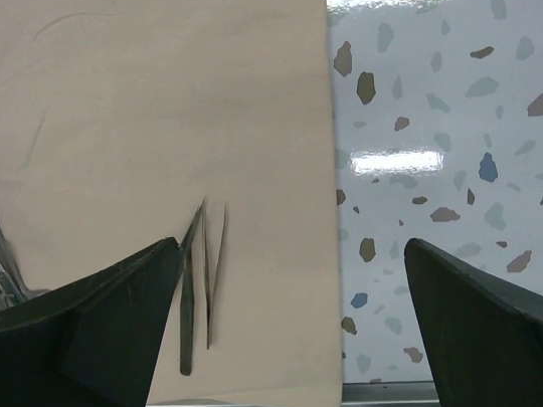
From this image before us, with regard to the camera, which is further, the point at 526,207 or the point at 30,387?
the point at 526,207

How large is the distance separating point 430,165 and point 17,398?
0.850 ft

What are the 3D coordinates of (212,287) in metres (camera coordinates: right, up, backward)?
(-0.046, -0.067, -0.317)

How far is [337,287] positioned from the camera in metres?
0.307

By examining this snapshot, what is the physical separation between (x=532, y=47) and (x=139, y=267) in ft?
0.855

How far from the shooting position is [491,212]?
0.905ft

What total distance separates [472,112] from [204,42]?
0.180m

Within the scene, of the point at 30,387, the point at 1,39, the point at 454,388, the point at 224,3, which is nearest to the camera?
the point at 30,387

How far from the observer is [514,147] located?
0.258m

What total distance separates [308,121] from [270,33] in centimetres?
5.9

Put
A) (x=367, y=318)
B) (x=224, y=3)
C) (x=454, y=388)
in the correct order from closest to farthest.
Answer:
(x=454, y=388)
(x=224, y=3)
(x=367, y=318)

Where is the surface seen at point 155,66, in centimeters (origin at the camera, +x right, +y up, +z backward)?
(-7.5, 8.9, -26.0)

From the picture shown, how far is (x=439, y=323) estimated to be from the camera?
0.112 m

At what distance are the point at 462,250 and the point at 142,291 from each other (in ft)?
0.819

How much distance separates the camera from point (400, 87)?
0.252 meters

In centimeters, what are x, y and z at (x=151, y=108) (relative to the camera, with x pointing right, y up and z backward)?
(-8.1, 6.4, -27.0)

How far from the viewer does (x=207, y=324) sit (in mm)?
328

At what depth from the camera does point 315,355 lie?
1.088ft

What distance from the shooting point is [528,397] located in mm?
69

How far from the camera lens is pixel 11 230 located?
316mm

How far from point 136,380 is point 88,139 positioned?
0.215 m

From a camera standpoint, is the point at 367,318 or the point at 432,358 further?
the point at 367,318

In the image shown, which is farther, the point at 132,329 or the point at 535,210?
the point at 535,210
